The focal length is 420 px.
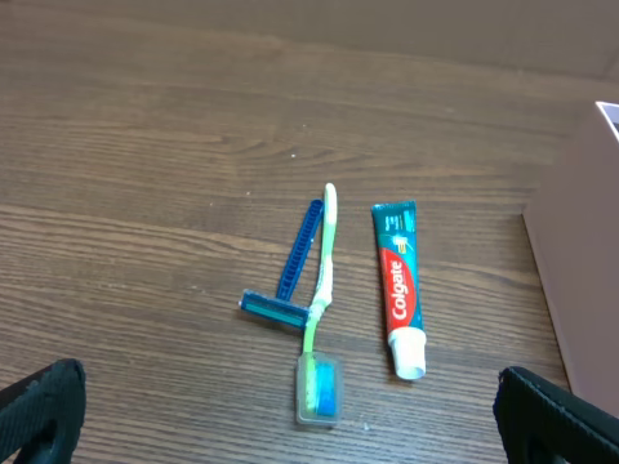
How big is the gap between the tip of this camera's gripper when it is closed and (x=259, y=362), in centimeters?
15.1

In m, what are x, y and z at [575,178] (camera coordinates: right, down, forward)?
(0.181, -0.036, 0.290)

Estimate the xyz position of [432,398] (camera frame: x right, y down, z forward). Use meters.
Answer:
(0.069, 0.093, 0.235)

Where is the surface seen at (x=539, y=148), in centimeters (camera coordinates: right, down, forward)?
(23.7, -8.6, 43.8)

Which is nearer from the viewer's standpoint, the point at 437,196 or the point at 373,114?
the point at 437,196

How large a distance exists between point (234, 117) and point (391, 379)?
289 mm

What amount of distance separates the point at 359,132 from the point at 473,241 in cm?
16.1

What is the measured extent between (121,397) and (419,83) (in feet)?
1.523

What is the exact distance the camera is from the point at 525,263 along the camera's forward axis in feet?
1.044

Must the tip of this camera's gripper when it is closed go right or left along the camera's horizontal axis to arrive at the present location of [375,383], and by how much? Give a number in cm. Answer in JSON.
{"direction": "right", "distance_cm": 4.2}

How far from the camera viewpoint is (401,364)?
0.235 meters

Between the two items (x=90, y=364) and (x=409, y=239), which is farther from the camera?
(x=409, y=239)

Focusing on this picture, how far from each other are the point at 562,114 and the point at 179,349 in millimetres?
498

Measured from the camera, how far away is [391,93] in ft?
1.597

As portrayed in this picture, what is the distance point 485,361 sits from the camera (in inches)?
10.08

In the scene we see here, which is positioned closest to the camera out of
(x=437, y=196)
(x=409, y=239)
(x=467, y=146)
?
(x=409, y=239)

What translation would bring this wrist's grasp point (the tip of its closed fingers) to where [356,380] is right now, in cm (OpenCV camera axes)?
(3.1, 5.0, 14.3)

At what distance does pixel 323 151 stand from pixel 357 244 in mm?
116

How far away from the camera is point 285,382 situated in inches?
9.14

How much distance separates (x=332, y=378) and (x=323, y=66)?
1.339 feet

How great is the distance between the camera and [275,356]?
9.52 inches

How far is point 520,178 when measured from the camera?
1.301ft

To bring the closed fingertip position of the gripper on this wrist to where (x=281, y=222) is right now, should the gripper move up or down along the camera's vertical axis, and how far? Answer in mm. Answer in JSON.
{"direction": "up", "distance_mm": 41}

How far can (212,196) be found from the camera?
330 mm

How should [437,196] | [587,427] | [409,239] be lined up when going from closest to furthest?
[587,427] → [409,239] → [437,196]

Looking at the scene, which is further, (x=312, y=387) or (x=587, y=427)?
(x=312, y=387)

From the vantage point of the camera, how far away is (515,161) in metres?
0.415
